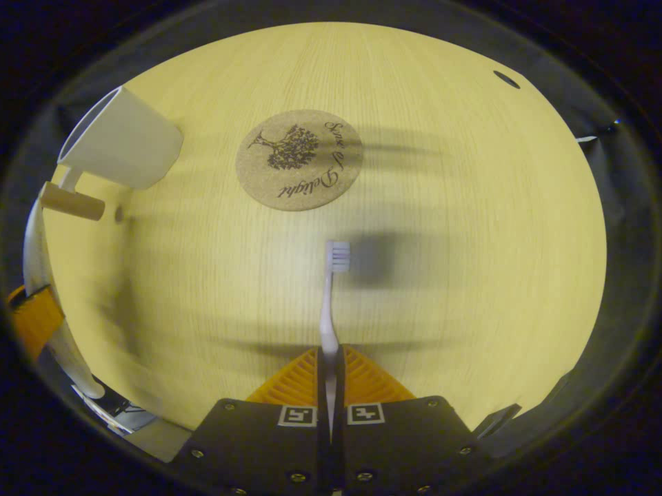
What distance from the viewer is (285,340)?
0.132 metres

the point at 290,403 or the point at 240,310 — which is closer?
the point at 290,403

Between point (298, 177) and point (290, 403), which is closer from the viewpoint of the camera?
point (290, 403)

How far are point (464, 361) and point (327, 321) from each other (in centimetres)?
11.4

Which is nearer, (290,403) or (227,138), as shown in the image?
(290,403)

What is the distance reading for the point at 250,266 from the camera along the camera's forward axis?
134 mm

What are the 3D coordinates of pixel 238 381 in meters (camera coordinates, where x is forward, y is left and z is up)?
(0.130, 0.069, -0.110)

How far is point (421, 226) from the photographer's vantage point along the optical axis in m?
0.136

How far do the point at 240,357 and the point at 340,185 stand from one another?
14.7cm

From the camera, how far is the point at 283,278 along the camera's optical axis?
13.4 cm

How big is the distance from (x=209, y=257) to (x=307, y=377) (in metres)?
0.102

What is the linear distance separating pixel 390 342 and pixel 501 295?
96mm

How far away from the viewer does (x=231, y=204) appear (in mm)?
136

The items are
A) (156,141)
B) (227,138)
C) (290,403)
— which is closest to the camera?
(290,403)

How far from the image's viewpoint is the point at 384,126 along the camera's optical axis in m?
0.140

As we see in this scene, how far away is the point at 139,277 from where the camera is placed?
5.19 inches

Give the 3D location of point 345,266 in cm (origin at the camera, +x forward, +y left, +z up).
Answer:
(12.9, -0.9, -1.2)

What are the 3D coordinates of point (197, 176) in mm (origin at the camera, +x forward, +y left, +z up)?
(137, 95, 62)

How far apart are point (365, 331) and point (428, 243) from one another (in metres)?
0.075

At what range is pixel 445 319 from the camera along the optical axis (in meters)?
0.132

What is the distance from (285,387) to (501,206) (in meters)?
0.196

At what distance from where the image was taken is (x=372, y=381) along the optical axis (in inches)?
3.50

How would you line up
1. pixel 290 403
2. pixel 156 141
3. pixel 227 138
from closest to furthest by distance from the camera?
1. pixel 290 403
2. pixel 156 141
3. pixel 227 138
